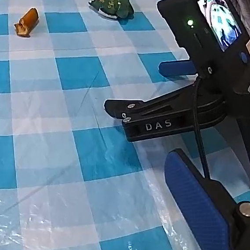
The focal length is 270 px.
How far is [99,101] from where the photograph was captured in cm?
29.1

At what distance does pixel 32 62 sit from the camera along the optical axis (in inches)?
11.88

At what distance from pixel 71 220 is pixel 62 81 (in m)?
0.159

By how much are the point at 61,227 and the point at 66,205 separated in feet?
0.064

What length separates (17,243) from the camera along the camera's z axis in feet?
0.585

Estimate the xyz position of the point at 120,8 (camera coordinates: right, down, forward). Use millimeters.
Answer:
(-1, -178, 391)

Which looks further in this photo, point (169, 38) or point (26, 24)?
point (169, 38)

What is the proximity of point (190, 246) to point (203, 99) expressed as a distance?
0.122 metres

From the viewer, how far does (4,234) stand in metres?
0.179

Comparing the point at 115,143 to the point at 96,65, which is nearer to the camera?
the point at 115,143

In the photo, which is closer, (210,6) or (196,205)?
(196,205)

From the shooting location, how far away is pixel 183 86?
34.0 centimetres

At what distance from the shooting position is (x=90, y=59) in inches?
13.01

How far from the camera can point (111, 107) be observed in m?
0.273

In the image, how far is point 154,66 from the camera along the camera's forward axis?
0.351 meters

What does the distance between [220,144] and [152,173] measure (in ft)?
0.310

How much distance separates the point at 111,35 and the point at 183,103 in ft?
0.684

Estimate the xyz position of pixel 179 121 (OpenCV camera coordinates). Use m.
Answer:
(0.043, -0.002, 0.208)

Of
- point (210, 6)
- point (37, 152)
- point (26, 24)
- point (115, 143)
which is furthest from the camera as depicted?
point (26, 24)

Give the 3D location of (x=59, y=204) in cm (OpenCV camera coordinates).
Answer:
(-5.0, 6.6, 20.9)

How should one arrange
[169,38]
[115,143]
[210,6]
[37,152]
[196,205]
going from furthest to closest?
[169,38] → [115,143] → [37,152] → [210,6] → [196,205]

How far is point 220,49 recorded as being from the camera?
0.191 m

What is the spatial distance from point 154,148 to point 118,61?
132mm
